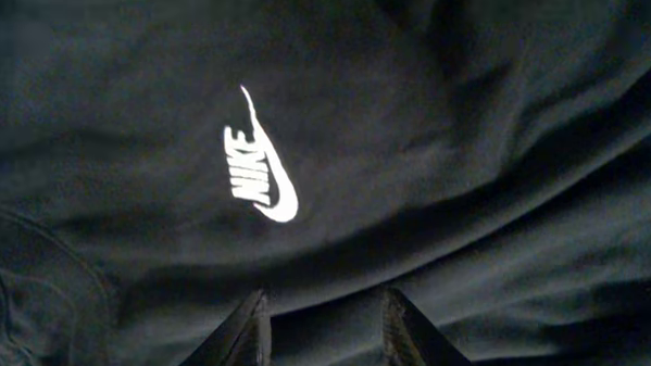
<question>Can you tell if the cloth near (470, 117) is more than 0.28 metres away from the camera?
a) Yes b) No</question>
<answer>b</answer>
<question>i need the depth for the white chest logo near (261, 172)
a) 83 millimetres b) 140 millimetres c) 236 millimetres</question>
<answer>b</answer>
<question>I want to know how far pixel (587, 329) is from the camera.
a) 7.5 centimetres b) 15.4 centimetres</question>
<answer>b</answer>
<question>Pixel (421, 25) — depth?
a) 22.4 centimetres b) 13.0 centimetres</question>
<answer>b</answer>
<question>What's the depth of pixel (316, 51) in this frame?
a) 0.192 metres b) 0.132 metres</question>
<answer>b</answer>
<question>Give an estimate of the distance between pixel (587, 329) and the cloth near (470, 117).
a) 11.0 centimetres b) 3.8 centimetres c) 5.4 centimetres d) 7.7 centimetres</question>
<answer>a</answer>
